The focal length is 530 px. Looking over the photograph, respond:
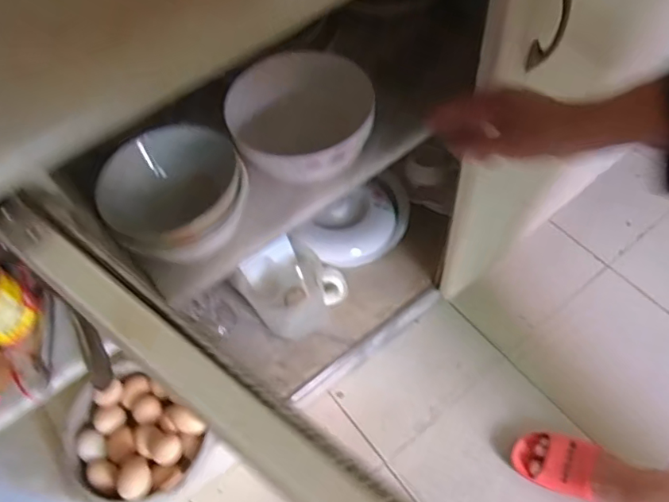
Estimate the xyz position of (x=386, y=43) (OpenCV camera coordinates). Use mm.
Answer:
(74, -297, 756)

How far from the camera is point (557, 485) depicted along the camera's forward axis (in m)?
0.86

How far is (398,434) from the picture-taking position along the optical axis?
952 millimetres

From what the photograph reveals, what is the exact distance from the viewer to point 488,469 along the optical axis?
929 mm

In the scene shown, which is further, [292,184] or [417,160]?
[417,160]

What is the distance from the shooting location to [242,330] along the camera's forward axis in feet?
3.03

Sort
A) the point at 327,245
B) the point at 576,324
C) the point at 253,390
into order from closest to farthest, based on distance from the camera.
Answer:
1. the point at 253,390
2. the point at 327,245
3. the point at 576,324

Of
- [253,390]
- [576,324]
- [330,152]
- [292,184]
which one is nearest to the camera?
[253,390]

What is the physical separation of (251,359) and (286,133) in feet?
1.42

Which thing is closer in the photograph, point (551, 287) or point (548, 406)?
point (548, 406)

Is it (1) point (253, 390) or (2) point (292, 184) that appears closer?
(1) point (253, 390)

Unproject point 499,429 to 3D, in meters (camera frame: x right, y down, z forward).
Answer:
(0.299, 0.323, 0.959)

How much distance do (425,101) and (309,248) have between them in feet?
0.97

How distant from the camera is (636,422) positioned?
94.7 cm

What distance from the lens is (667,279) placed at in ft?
3.60

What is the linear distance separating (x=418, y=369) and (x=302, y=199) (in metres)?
0.51

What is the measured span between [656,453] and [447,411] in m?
0.36

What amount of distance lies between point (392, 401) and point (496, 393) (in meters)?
0.19

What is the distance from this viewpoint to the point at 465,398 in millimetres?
981

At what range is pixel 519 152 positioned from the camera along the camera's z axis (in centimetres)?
44.5

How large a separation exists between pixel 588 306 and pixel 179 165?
849 millimetres

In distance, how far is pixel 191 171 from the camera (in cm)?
61.1

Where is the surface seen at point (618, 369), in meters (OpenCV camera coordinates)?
(0.535, 0.224, 0.997)
